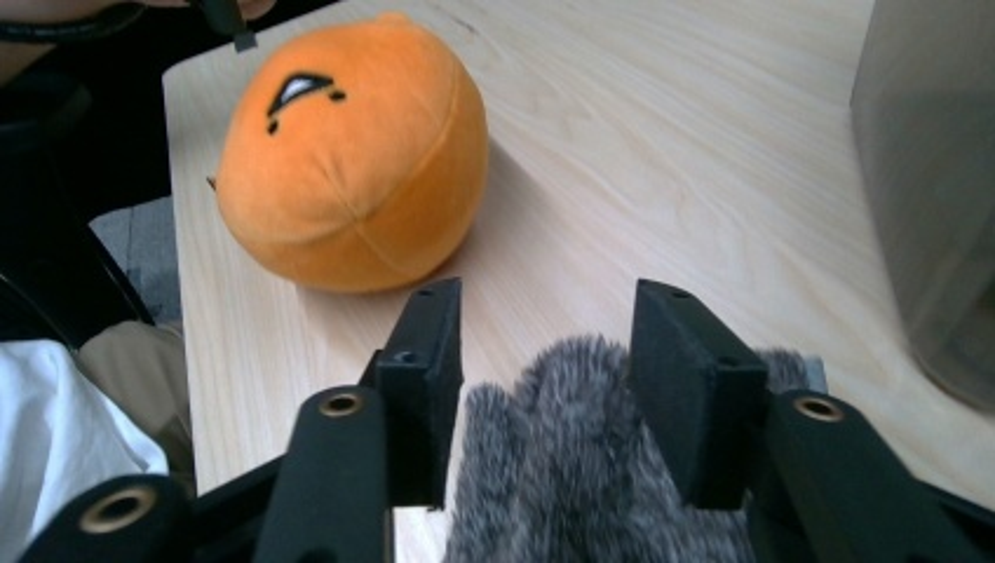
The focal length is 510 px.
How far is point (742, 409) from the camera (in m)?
0.071
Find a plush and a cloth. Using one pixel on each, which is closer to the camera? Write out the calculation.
Plush: pixel (353, 165), depth: about 18.1 cm
Cloth: pixel (564, 458), depth: about 14.8 cm
Comparison: 14.8 < 18.1
Answer: cloth
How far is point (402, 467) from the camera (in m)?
0.077
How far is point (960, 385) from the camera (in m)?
0.164
